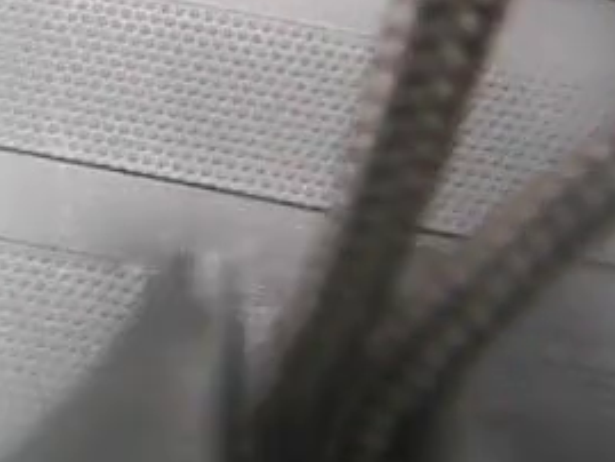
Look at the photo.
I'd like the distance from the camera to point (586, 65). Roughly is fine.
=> 0.16 m
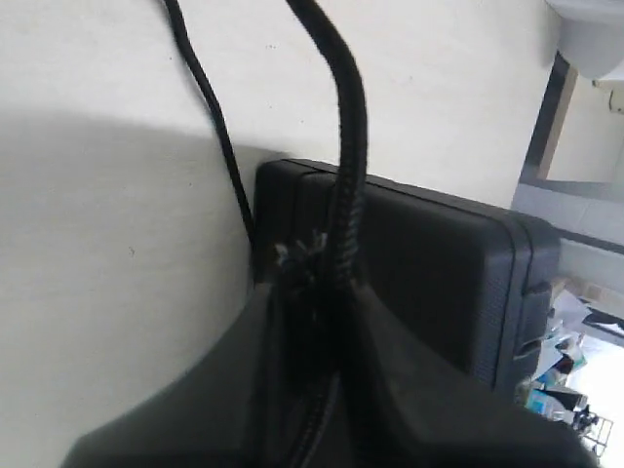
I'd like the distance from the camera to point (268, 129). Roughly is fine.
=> 0.35 m
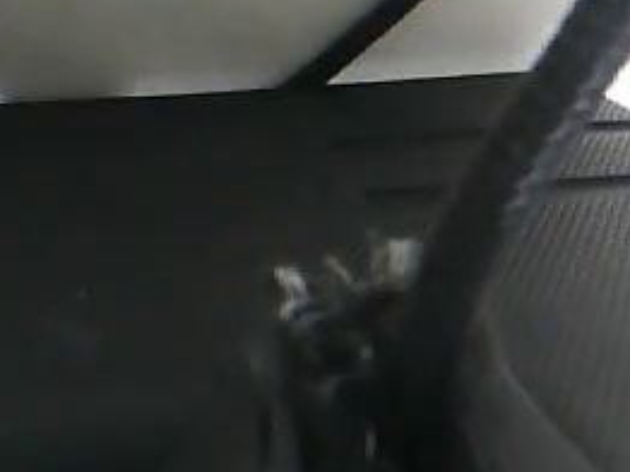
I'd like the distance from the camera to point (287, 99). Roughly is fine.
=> 0.27 m
